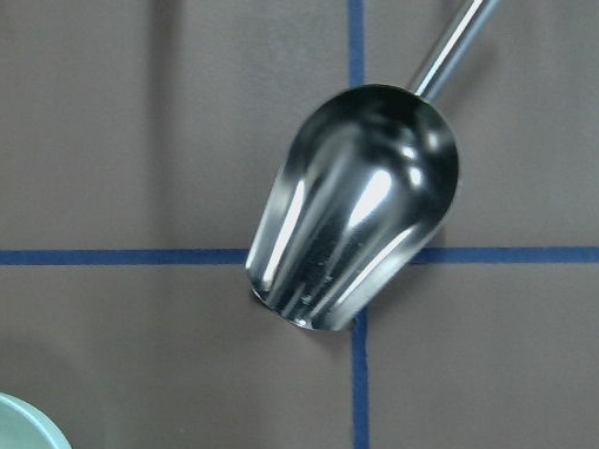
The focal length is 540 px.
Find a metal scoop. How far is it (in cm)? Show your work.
Location: (361, 193)
Edges: (306, 121), (455, 189)
Apparent size = √((455 - 306)² + (189 - 121)²) = 164 px
Actual size ≈ 9.3 cm
Depth = focal length × actual size / apparent size = 540 × 9.3 / 164 = 30.6 cm
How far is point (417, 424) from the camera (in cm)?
33.6
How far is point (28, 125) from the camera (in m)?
0.373
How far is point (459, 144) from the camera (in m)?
0.345
